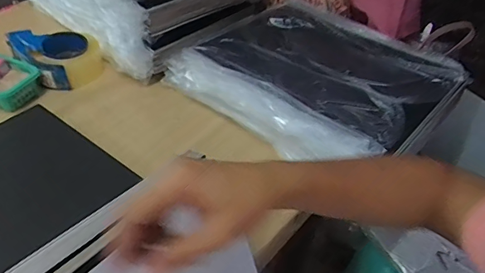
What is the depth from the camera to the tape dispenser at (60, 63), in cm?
79.8
